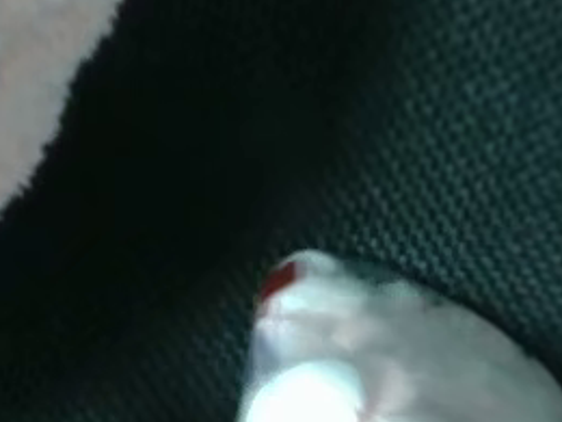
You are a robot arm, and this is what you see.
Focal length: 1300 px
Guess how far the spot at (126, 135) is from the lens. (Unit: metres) 0.162 metres
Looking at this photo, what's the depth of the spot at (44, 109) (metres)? 0.120 metres
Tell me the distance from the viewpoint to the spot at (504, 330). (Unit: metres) 0.166 metres
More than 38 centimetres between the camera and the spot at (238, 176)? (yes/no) No
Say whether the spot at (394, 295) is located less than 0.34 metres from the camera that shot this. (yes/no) Yes
